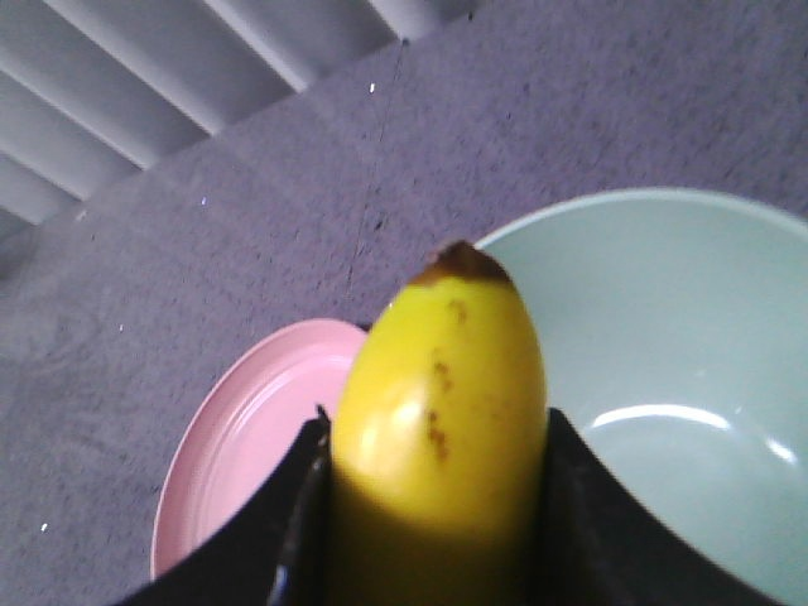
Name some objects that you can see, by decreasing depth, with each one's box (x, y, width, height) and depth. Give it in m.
pink plate: [152, 319, 213, 259]; 0.431 m
light green bowl: [478, 189, 330, 416]; 0.245 m

